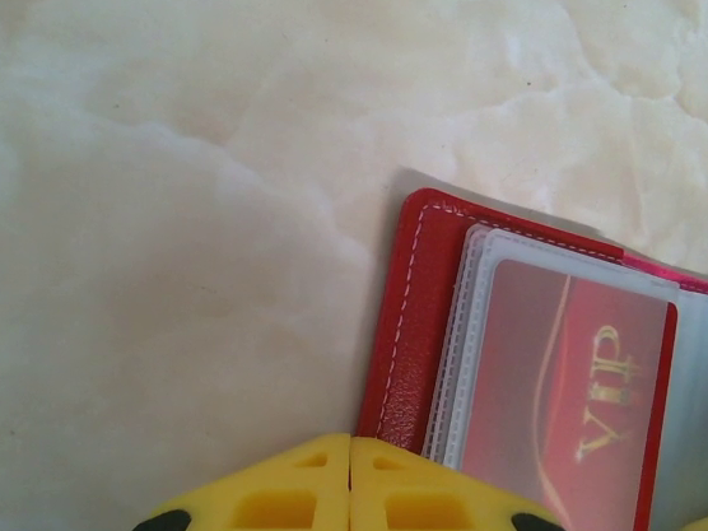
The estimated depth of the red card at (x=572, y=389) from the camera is 108 millimetres.
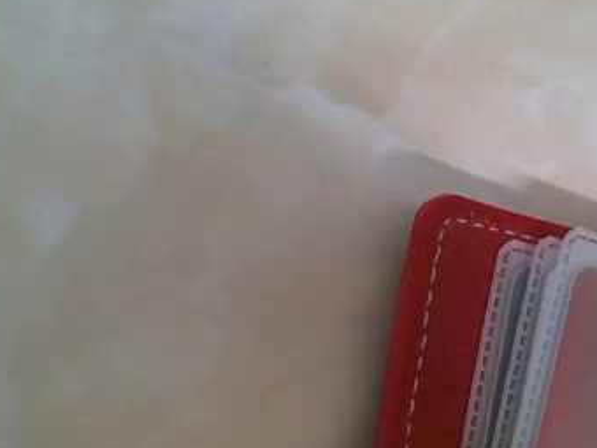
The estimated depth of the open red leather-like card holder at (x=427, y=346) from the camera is 90 millimetres.
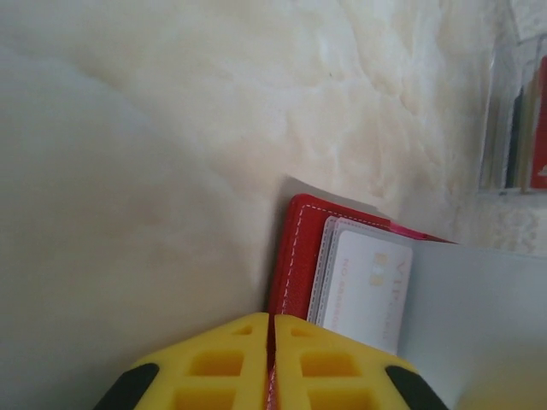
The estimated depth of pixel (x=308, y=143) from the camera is 107 millimetres.
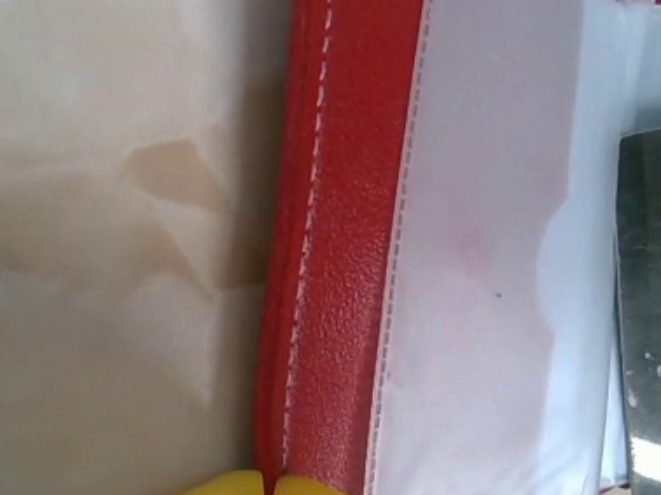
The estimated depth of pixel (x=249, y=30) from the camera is 87 millimetres.
